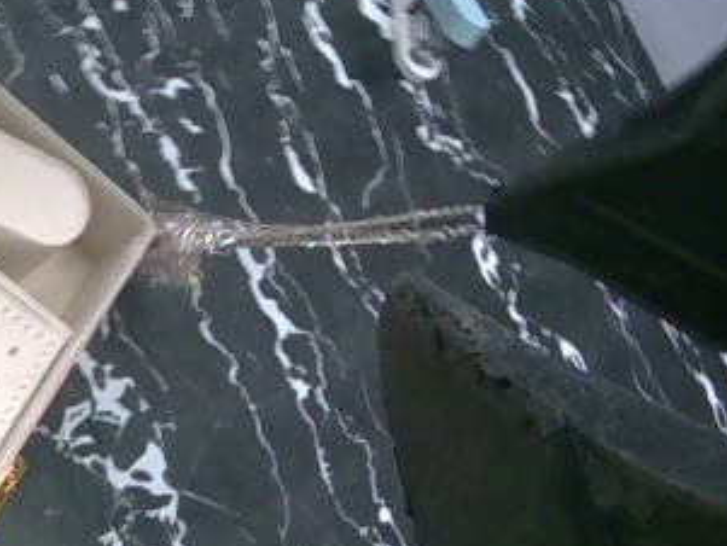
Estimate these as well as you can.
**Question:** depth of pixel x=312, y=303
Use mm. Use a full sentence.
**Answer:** Pixel x=312, y=303 is at a depth of 510 mm.

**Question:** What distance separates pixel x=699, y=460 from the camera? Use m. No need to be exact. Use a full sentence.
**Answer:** Looking through the camera, pixel x=699, y=460 is about 0.09 m away.

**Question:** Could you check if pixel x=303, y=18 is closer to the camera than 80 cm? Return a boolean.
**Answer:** true

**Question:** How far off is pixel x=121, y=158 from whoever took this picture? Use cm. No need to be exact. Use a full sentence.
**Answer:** The camera sees pixel x=121, y=158 at a depth of 46 cm.

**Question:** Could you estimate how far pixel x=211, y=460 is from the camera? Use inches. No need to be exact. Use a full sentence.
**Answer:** Relative to the camera, pixel x=211, y=460 sits at a depth of 18 in.

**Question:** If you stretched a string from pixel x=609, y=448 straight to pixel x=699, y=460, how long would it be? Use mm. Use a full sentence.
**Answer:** The estimated distance from pixel x=699, y=460 to pixel x=609, y=448 is 6 mm.

